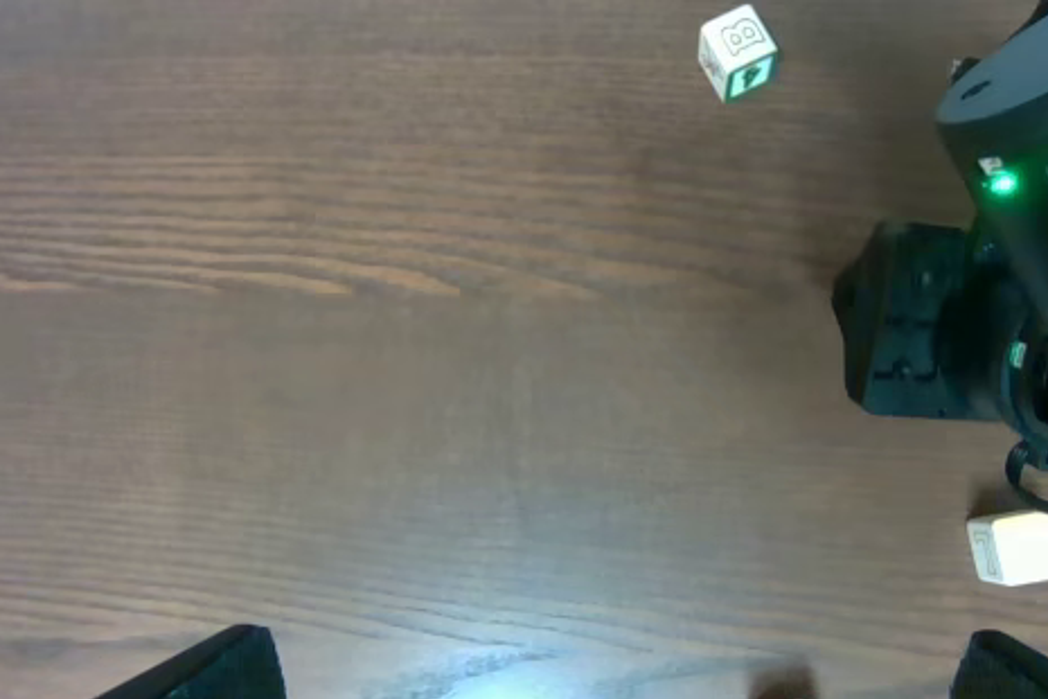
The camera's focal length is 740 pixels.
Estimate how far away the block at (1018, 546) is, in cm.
32.9
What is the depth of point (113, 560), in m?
0.38
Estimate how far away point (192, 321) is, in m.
0.40
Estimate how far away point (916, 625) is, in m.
0.35
